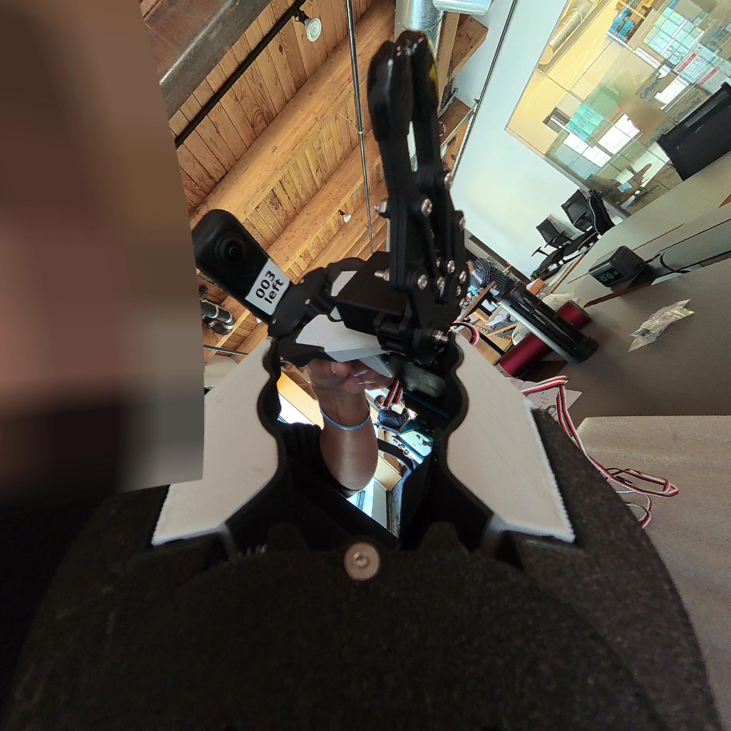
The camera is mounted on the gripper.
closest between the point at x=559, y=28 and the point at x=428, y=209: the point at x=428, y=209
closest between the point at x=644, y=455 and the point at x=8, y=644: the point at x=8, y=644
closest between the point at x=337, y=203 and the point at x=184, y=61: the point at x=184, y=61
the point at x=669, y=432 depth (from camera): 30.3 centimeters
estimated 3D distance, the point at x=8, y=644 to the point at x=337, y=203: 418.4 centimeters
